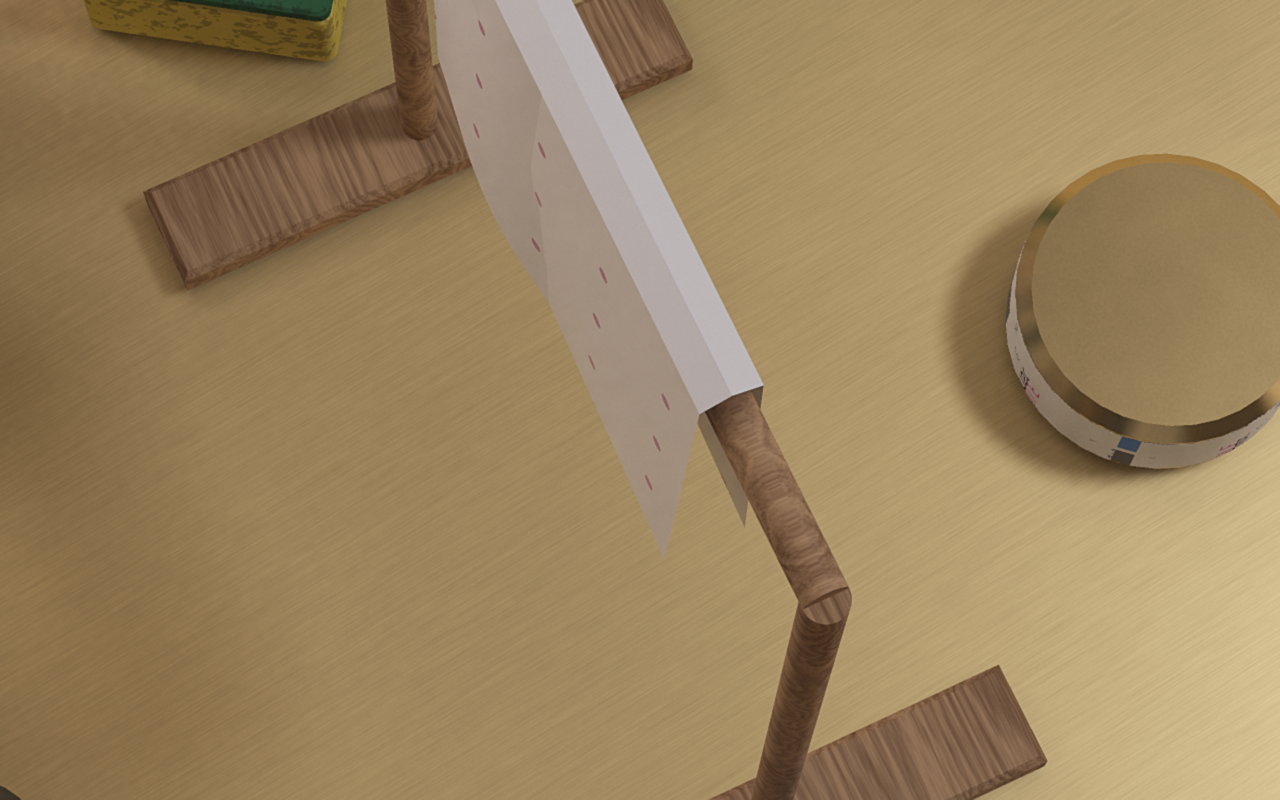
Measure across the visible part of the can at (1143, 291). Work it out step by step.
Real size ≈ 8.8 cm
Endpoints: (1143, 155), (1143, 467)
Size in pixels = 467 − 155 = 312 px
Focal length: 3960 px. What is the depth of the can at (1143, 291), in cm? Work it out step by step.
Distance = focal length × real size / size in pixels = 3960 × 8.8 / 312 = 111.7 cm
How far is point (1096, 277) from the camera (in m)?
1.10
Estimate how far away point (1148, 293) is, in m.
1.10
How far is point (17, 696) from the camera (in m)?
1.10
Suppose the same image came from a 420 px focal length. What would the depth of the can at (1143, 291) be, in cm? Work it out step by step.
Distance = focal length × real size / size in pixels = 420 × 8.8 / 312 = 11.8 cm
